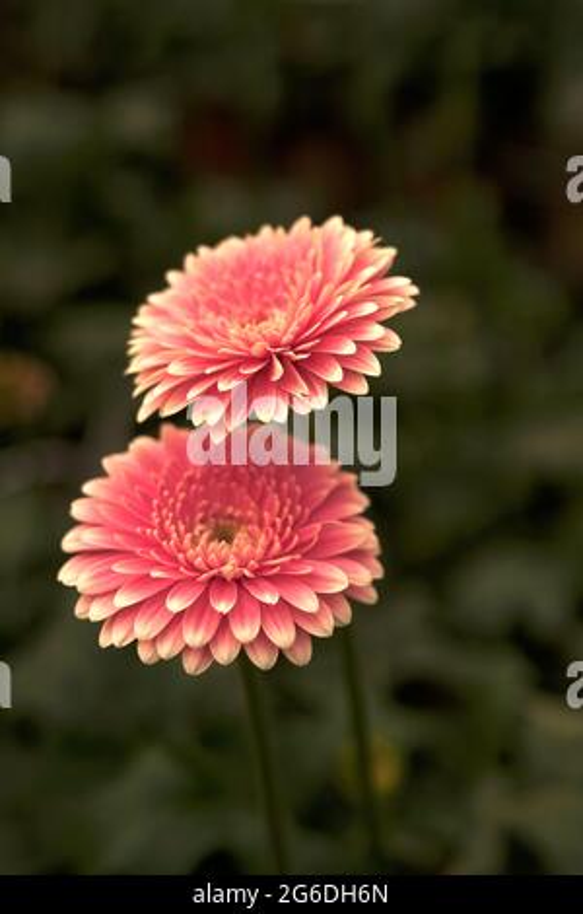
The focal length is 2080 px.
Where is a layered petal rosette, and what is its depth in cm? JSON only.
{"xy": [218, 555], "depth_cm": 63.2}
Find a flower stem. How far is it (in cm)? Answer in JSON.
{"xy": [362, 747], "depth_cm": 71.1}
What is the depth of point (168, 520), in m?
0.65
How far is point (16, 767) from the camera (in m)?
0.88
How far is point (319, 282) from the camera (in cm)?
64.2
